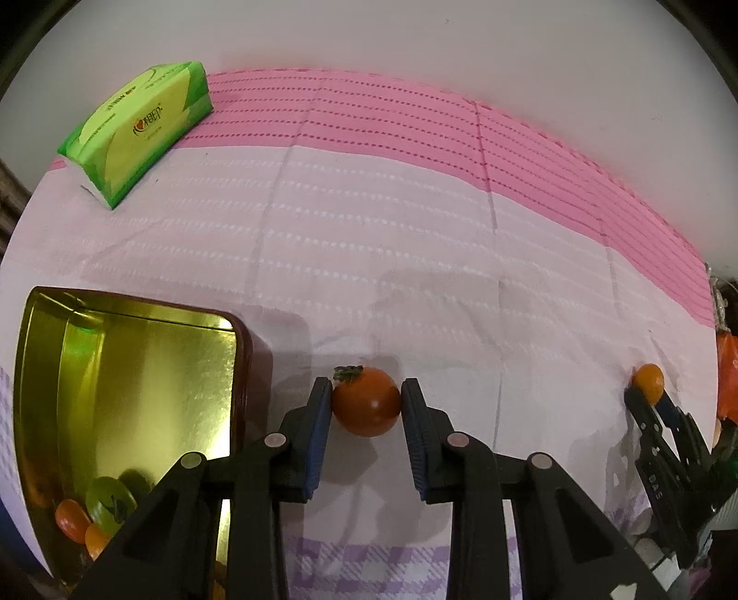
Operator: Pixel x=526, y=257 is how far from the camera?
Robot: approx. 7in
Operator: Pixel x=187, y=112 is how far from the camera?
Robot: approx. 6in
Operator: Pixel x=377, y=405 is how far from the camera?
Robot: approx. 4in
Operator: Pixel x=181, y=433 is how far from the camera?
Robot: approx. 5in
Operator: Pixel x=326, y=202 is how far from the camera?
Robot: approx. 7in
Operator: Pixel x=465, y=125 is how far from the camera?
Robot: approx. 8in
